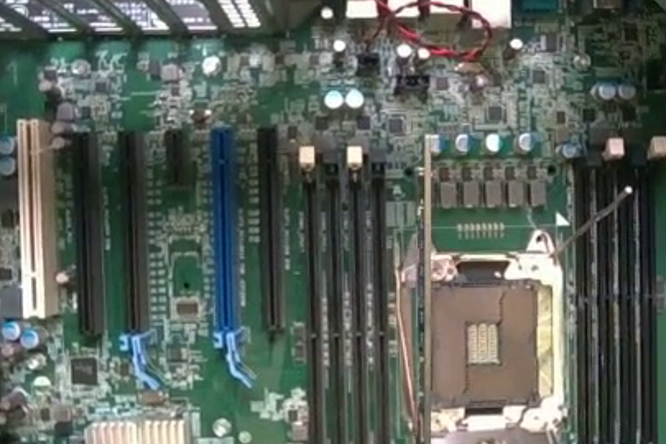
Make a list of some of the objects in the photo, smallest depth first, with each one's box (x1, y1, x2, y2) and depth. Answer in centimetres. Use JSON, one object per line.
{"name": "white PCI slot", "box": [16, 120, 59, 317], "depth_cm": 28.0}
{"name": "blue expansion slot", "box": [210, 128, 255, 386], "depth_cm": 28.5}
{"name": "black RAM slot", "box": [69, 133, 105, 337], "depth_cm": 29.0}
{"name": "black RAM slot", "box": [117, 132, 150, 332], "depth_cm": 29.1}
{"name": "black RAM slot", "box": [257, 127, 286, 339], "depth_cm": 29.4}

